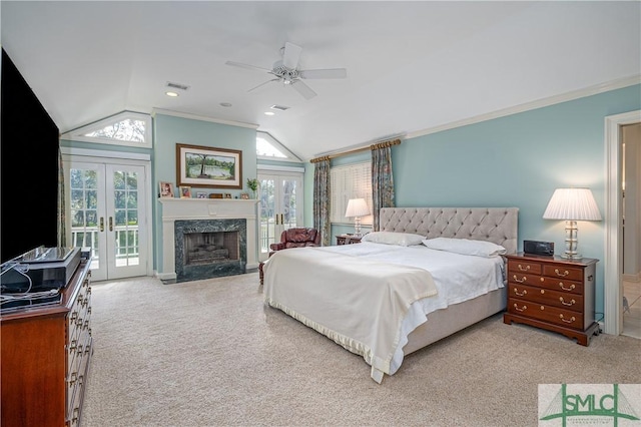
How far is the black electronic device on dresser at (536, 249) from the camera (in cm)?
334.0
